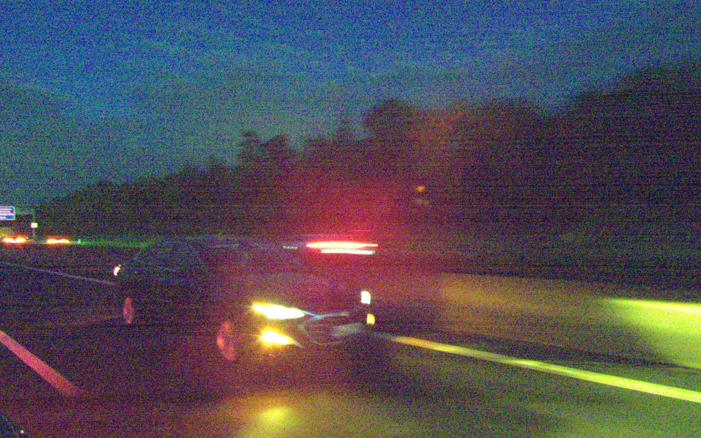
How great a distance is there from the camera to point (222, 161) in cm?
6706

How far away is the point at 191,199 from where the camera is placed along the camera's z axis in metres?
63.7

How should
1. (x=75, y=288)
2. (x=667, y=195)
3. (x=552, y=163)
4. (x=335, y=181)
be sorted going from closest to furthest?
(x=75, y=288)
(x=667, y=195)
(x=552, y=163)
(x=335, y=181)

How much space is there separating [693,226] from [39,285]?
97.3 ft

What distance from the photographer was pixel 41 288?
41.7 ft

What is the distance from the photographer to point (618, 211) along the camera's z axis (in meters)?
25.0

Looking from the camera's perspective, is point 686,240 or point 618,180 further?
point 618,180

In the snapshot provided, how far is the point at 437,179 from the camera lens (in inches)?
1337

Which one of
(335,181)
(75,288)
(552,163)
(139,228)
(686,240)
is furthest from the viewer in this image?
(139,228)

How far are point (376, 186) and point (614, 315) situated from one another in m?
34.1

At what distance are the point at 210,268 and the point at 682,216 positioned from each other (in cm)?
2632

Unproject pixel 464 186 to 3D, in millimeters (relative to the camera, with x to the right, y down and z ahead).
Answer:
(8584, -2397, 31767)

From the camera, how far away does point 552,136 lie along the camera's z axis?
28283 mm

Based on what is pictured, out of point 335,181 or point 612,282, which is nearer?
point 612,282

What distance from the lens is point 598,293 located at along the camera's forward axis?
5.38 metres

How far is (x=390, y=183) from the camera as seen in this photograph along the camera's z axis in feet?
126

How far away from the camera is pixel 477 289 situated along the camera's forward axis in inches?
255

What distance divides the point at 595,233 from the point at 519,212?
202 inches

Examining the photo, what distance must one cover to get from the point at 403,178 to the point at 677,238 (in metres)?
18.0

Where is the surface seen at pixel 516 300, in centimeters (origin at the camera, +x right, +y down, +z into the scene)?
(239, 115, 605)

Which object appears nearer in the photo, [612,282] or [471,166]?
[612,282]

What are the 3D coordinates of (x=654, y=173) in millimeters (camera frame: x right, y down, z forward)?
(17019, -2482, 23571)

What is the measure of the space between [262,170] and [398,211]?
22.9m
